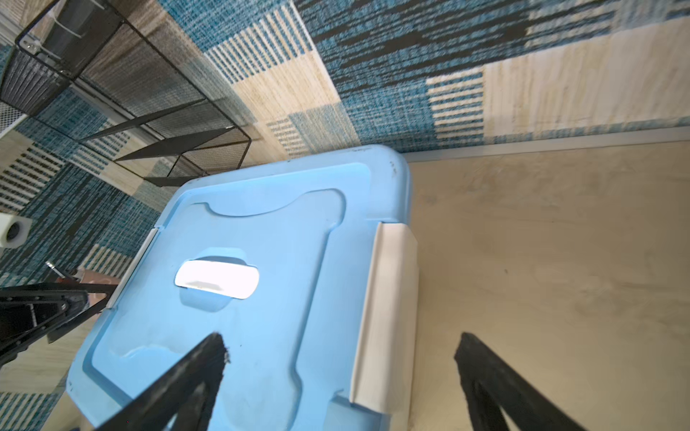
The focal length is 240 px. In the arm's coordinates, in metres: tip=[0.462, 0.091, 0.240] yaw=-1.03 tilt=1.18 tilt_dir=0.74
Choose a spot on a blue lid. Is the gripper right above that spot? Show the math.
Blue lid: pixel (288, 217)
Going straight down, the gripper lands at: (375, 366)
Offset right in the picture ≈ -0.064 m
Offset up in the picture ≈ 0.107 m
Picture right, in the arm's axes = (cos(yaw), sin(yaw)) = (cos(-1.03), sin(-1.03)) = (0.515, -0.857)
Picture up, in the arm's axes = (-sin(yaw), cos(yaw)) = (0.857, 0.515)
Move = offset right × picture right + offset up × picture up = -0.064 × (0.515, -0.857) + 0.107 × (0.857, 0.515) = (0.059, 0.110) m
New position = tip + move = (0.462, 0.091) + (0.059, 0.110) = (0.521, 0.201) m
Distance to move = √(0.059² + 0.110²) = 0.125 m
Lined up (within 0.02 m)? 0.125 ≥ 0.02, so no
